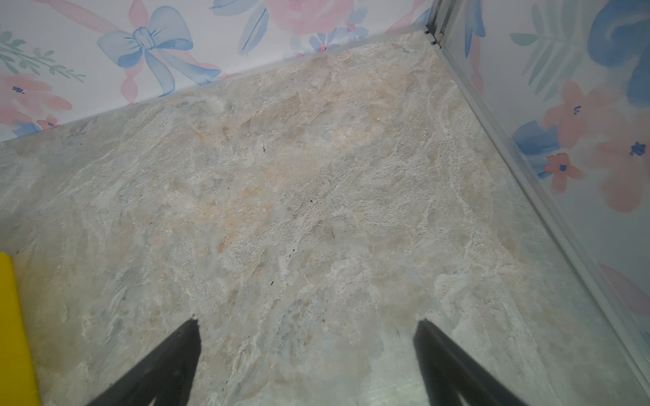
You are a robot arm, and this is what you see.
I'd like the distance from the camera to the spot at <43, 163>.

15.7 inches

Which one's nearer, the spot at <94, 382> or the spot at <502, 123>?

the spot at <94, 382>

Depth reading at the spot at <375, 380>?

9.0 inches

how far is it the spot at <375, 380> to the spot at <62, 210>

19.4 inches

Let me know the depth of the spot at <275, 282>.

10.9 inches

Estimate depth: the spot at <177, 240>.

12.3 inches

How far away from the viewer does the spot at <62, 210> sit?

13.9 inches

